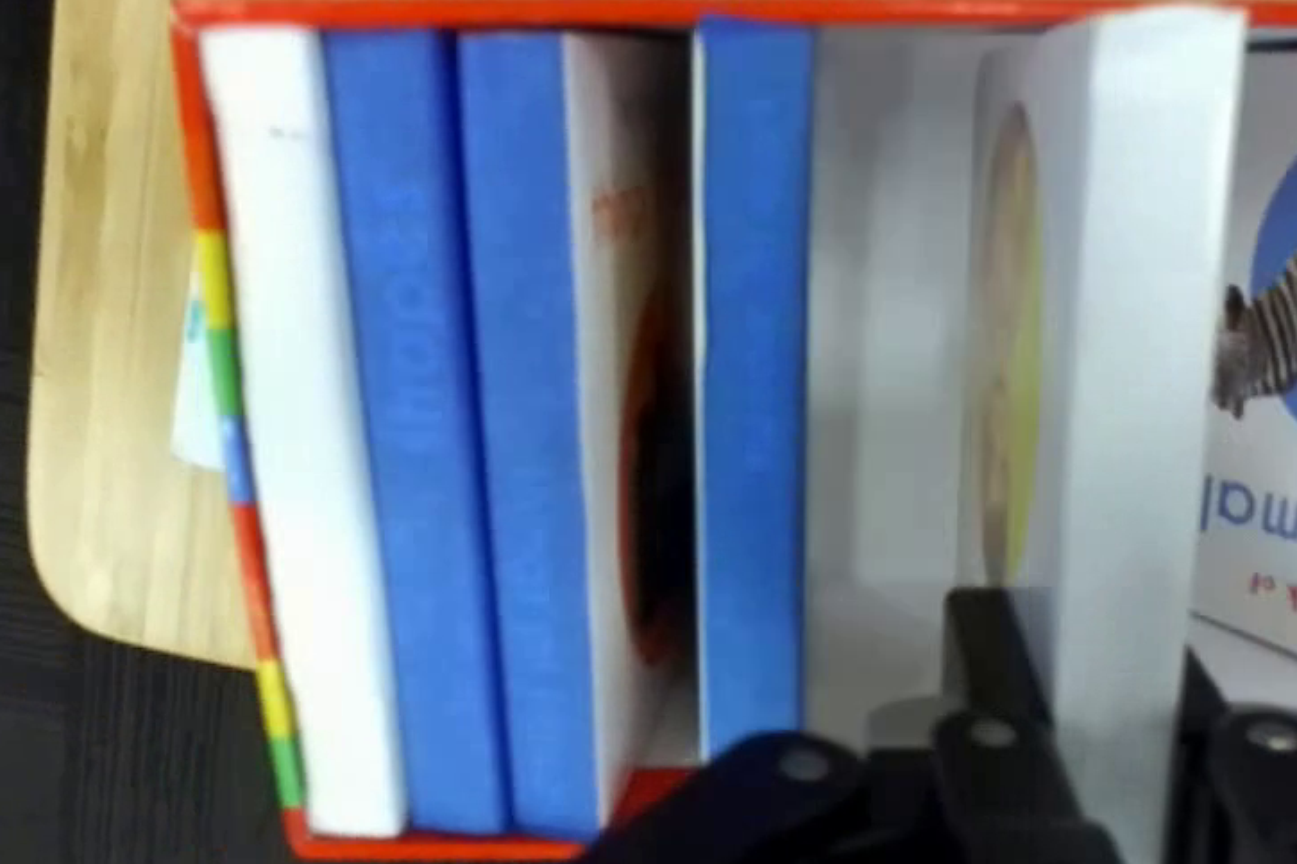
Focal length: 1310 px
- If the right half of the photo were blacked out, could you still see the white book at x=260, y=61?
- Yes
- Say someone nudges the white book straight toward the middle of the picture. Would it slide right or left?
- Right
